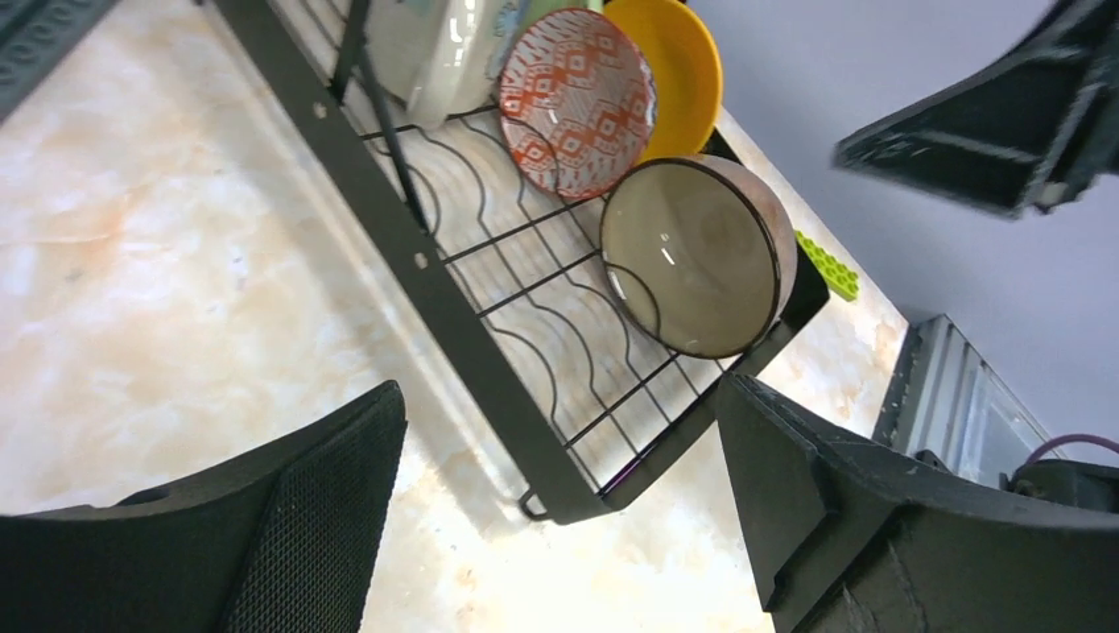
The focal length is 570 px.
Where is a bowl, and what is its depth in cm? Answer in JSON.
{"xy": [697, 236], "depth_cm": 37.0}
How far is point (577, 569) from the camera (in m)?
0.323
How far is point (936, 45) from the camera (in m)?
0.523
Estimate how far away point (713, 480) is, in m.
0.398
